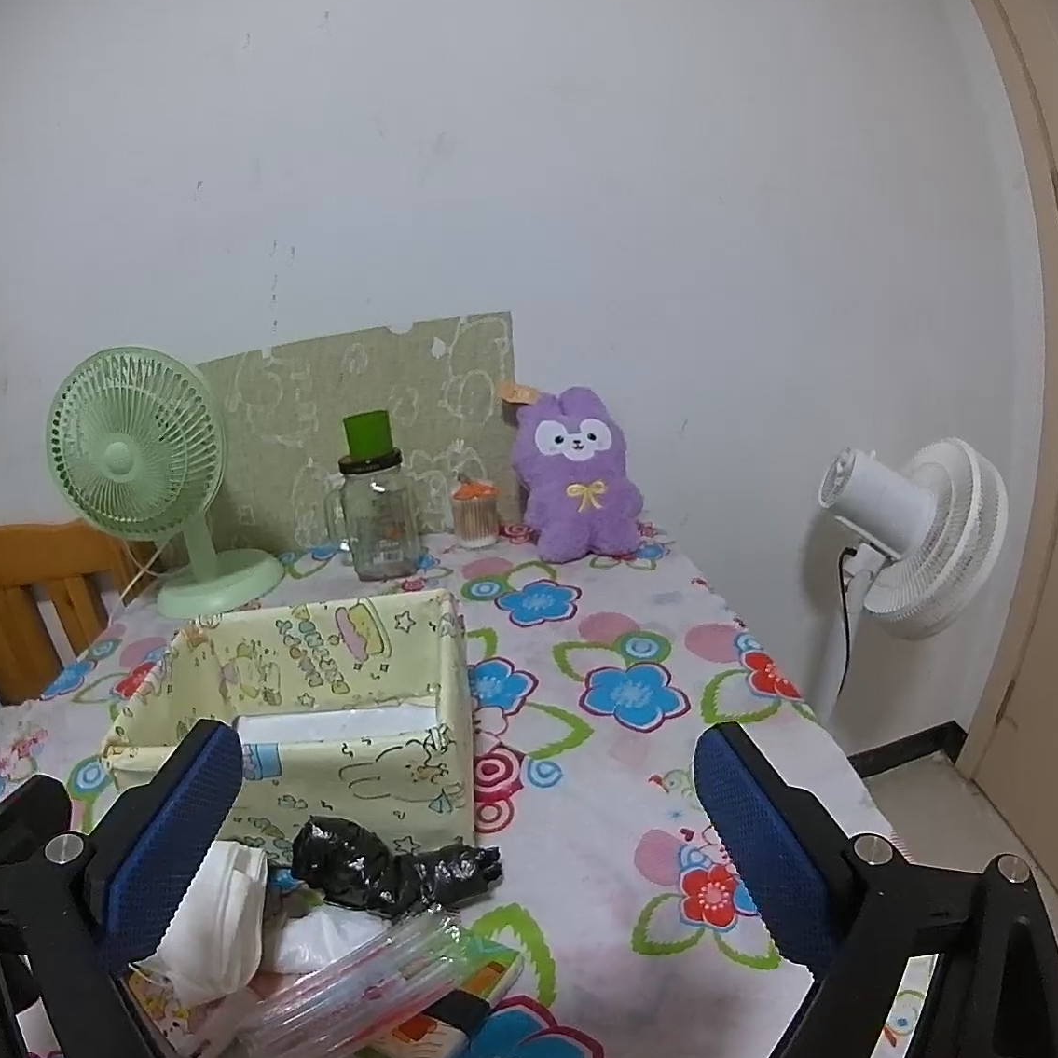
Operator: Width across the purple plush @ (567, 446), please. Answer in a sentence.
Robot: Side to side, the width of the purple plush @ (567, 446) is about 4.7 in.
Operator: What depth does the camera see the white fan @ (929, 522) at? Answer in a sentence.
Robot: The camera sees the white fan @ (929, 522) at a depth of 22.4 in.
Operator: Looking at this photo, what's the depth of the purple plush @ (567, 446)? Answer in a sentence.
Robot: The purple plush @ (567, 446) is at a depth of 25.4 in.
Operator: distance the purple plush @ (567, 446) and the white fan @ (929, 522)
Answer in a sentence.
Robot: The purple plush @ (567, 446) and the white fan @ (929, 522) sit about 19.7 in from each other.
